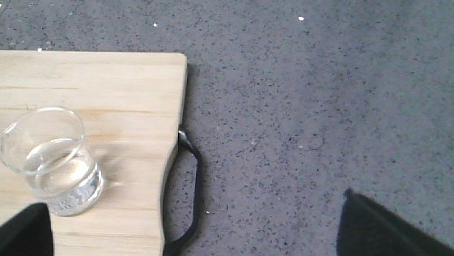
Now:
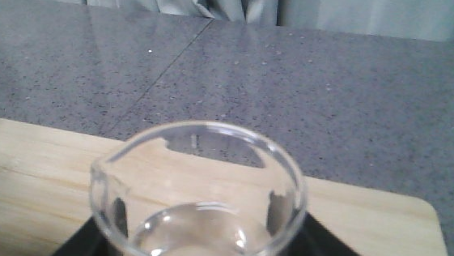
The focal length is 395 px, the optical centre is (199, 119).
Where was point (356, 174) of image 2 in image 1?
[157, 42]
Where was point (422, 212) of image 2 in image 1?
[178, 61]
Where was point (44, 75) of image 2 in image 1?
out of view
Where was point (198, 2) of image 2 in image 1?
out of view
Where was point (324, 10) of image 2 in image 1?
out of view
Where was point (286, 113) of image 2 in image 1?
[118, 3]
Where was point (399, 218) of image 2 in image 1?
[164, 67]
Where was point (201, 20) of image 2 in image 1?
out of view
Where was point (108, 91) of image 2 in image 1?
out of view
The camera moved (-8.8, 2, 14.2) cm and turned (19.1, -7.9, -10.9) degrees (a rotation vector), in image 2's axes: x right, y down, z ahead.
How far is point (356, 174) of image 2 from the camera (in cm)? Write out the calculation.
Same point in image 1: (157, 42)
Lens distortion: small
With the camera's turn undone = (157, 42) rotated by (-19.1, 7.9, 10.9) degrees = (215, 173)
Disparity in x = 215 - 356 = -141 px
Pixels from centre = 215 - 199 = 16 px
Depth = (focal length * move right - pixels from centre * move ahead) / disparity = (395 * (-8.8) - 16 * 14.2) / (-141) = (-3476 - 227.2) / (-141) = -3703.2 / (-141) = 26.3 cm
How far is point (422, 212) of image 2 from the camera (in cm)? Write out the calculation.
Same point in image 1: (178, 61)
Lens distortion: small
With the camera's turn undone = (178, 61) rotated by (-19.1, 7.9, 10.9) degrees = (232, 196)
Disparity in x = 232 - 422 = -190 px
Pixels from centre = 232 - 199 = 33 px
Depth = (focal length * move right - pixels from centre * move ahead) / disparity = (395 * (-8.8) - 33 * 14.2) / (-190) = (-3476 - 468.6) / (-190) = -3944.6 / (-190) = 20.8 cm
